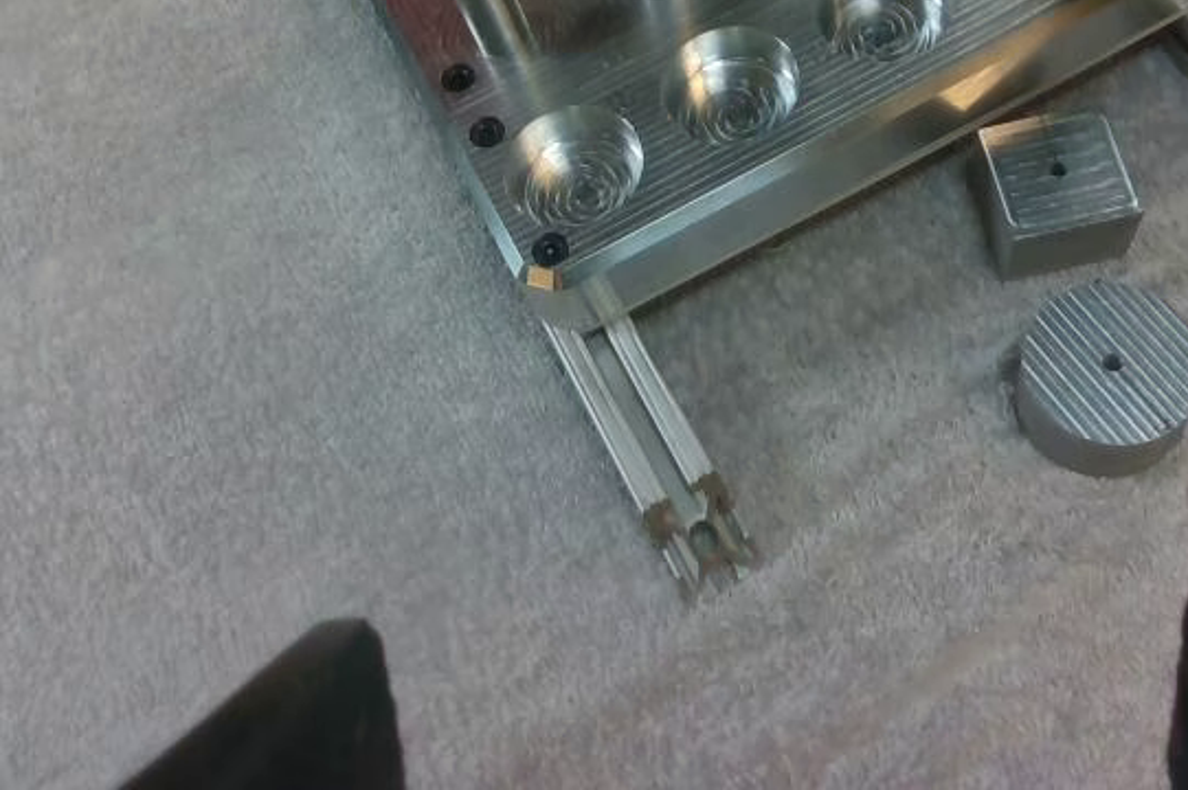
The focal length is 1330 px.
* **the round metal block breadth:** 4.8 cm
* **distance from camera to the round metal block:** 37.1 cm
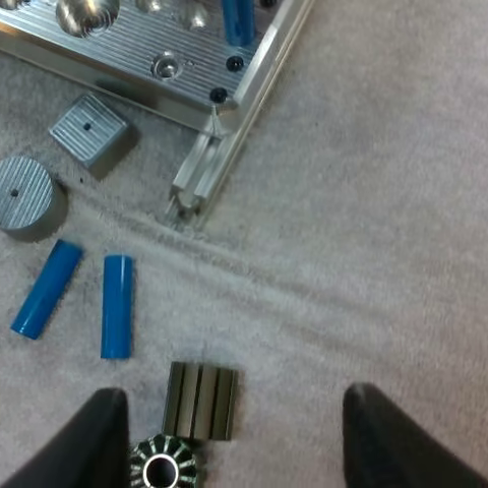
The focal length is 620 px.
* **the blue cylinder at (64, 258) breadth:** 1.8 cm
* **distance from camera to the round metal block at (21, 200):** 39.2 cm
